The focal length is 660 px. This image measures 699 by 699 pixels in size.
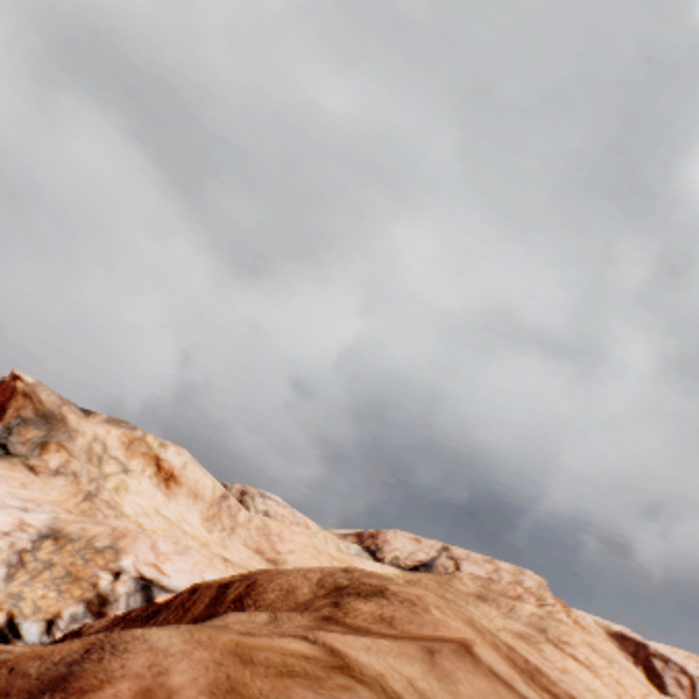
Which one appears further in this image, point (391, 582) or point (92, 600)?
point (92, 600)

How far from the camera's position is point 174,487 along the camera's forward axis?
3828 cm

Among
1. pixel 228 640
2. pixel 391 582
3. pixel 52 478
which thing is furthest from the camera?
pixel 52 478

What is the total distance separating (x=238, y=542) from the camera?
39.0 m

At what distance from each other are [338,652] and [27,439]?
3299 cm

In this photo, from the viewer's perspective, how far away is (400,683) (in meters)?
5.41

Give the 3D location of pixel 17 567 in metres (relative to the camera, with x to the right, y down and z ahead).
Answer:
(-12.04, 7.94, 21.48)

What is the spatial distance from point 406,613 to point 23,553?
19.5 m

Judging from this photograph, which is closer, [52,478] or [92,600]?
[92,600]

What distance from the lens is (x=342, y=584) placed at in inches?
375

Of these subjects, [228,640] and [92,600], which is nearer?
[228,640]

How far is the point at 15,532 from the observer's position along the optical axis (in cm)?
2271

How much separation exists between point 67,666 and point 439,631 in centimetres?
469

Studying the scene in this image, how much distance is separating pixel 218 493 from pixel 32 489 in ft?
44.6

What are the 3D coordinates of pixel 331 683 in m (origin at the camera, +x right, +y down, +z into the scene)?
(-0.13, 2.70, 5.02)

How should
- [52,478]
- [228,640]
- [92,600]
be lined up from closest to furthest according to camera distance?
[228,640], [92,600], [52,478]

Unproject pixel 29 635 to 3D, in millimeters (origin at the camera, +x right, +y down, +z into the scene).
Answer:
(-10560, 9530, 19312)

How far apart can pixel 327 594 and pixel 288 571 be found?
1406 mm

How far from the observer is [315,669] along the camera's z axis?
5.25 meters

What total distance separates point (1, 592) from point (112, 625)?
13.1m

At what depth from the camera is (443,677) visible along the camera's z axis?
19.2 ft

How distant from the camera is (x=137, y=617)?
10.7 meters

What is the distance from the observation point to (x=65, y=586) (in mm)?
21181
